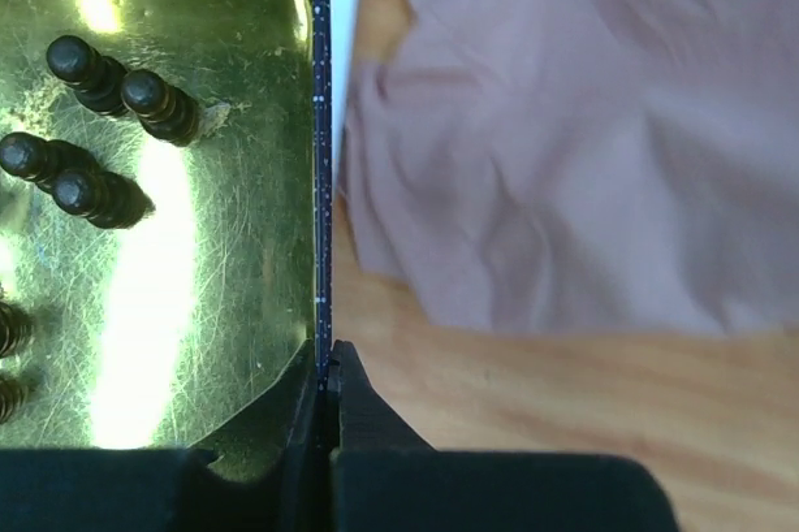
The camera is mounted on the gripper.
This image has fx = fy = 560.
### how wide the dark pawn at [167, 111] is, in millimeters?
15 mm

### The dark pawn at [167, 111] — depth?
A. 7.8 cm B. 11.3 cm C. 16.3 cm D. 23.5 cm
C. 16.3 cm

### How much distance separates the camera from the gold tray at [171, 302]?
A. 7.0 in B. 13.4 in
A. 7.0 in

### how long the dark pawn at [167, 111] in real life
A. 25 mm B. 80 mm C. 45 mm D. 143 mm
A. 25 mm

